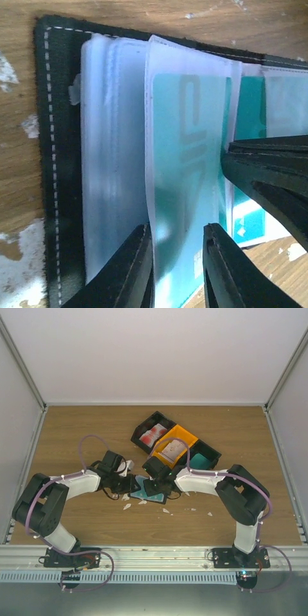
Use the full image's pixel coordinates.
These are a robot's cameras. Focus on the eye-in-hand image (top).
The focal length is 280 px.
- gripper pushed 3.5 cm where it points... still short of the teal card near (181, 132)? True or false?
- False.
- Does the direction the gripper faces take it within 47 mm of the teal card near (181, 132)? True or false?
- True.
